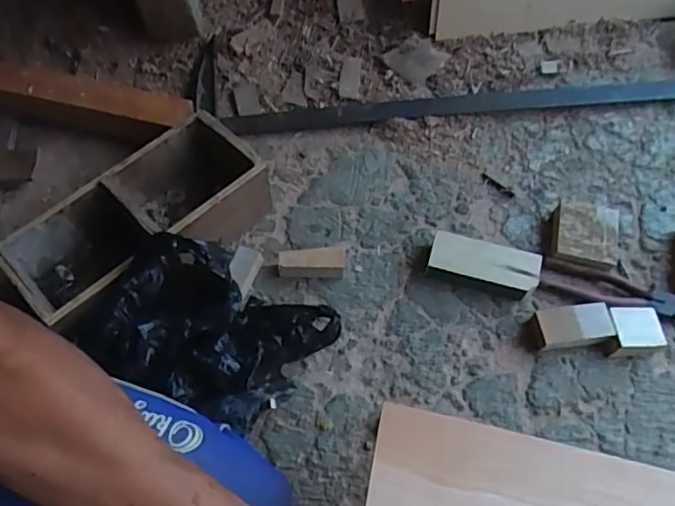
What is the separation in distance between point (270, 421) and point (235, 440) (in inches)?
3.96

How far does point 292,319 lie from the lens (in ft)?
2.232

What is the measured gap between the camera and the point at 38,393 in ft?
1.113

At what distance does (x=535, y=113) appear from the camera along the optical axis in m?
0.858

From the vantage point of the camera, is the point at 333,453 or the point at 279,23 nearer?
the point at 333,453

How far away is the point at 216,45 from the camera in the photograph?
2.858ft

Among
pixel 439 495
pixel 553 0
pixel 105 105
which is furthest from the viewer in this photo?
pixel 553 0

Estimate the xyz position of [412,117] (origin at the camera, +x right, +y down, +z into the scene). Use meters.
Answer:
(0.106, -0.194, 0.849)

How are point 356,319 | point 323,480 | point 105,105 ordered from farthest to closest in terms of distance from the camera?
point 105,105 > point 356,319 > point 323,480

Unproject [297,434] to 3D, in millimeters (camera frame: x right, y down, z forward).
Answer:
(-45, 197, 644)

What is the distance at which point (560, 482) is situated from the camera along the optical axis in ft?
1.646

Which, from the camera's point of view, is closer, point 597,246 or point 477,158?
point 597,246

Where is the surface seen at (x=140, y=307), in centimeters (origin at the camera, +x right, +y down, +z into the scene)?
(-21.5, 5.9, 63.2)

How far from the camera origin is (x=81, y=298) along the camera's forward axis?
23.72 inches

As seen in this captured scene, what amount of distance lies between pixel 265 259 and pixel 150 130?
244 millimetres

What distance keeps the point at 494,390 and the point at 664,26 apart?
66.6 centimetres

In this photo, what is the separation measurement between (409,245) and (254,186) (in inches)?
8.33

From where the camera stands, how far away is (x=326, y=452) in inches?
25.11

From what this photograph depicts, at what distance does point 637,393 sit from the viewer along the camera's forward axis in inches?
26.55

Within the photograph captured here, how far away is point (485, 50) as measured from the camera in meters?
0.917

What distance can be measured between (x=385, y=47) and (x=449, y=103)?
150 mm

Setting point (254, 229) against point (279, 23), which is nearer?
point (254, 229)

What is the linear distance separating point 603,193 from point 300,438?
0.506 m
